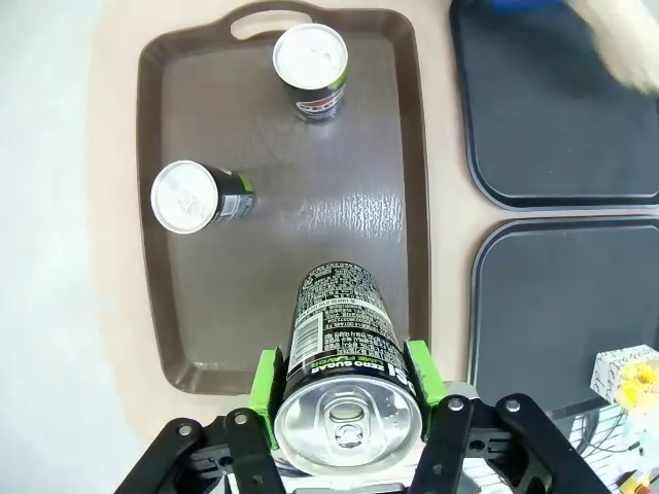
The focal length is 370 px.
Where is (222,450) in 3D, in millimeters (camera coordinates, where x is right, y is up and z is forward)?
(-30, -57, 94)

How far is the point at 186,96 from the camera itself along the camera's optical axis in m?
0.353

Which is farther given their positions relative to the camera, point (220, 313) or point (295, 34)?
point (220, 313)

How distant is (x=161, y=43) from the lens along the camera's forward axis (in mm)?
328

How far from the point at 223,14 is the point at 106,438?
1.877ft

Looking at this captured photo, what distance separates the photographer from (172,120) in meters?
0.357

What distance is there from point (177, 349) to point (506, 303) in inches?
14.56

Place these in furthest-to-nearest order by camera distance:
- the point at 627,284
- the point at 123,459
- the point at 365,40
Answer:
the point at 123,459 → the point at 627,284 → the point at 365,40

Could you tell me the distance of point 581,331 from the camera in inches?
15.10

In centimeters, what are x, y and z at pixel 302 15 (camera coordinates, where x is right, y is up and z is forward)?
(-2.8, 24.4, 33.1)

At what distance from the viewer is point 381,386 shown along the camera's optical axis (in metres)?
0.107

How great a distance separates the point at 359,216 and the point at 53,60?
45.3 centimetres

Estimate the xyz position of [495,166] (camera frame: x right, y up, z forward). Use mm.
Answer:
(175, 90, 359)

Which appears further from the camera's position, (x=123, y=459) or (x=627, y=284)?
(x=123, y=459)

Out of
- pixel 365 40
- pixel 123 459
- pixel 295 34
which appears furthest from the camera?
pixel 123 459

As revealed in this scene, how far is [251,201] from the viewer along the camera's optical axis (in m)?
0.367

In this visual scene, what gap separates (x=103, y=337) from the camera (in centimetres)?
39.4

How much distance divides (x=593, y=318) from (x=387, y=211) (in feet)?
0.987

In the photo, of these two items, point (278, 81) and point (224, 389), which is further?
point (224, 389)

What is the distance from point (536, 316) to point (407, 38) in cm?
33.5

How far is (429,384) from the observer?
11.4 cm

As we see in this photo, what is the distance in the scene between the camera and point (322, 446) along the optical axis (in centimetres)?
11.1

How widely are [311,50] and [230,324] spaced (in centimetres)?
28.1
